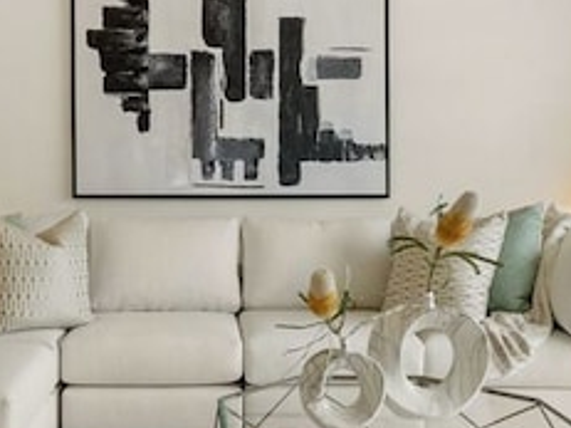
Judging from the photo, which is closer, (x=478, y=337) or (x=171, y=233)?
(x=478, y=337)

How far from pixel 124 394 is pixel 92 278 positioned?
2.55 feet

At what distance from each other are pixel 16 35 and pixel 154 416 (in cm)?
223

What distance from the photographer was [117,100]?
5020mm

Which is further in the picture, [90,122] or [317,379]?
[90,122]

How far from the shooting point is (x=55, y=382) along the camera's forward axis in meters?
3.72

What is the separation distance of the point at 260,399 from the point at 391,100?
8.31ft

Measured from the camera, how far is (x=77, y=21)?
502 centimetres

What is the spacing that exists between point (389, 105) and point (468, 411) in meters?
2.52

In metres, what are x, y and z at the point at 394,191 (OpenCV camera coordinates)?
(0.55, -0.11, 5.09)

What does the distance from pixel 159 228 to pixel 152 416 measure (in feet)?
3.43

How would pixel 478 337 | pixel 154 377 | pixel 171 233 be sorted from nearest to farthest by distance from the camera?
pixel 478 337 < pixel 154 377 < pixel 171 233

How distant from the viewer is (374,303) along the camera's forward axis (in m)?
4.46

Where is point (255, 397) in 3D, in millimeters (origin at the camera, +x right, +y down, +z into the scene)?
(-86, 529, 2897)

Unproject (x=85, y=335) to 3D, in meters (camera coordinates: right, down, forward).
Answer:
(-0.76, 0.46, 3.83)

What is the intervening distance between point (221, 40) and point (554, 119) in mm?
1711

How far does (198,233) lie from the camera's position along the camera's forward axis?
4554 mm

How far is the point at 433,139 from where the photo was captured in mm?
5101

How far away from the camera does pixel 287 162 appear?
5048mm

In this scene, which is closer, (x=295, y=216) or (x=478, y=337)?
(x=478, y=337)

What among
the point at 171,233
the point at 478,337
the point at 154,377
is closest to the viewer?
the point at 478,337

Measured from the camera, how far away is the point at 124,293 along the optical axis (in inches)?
172

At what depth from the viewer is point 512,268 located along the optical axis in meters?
4.08
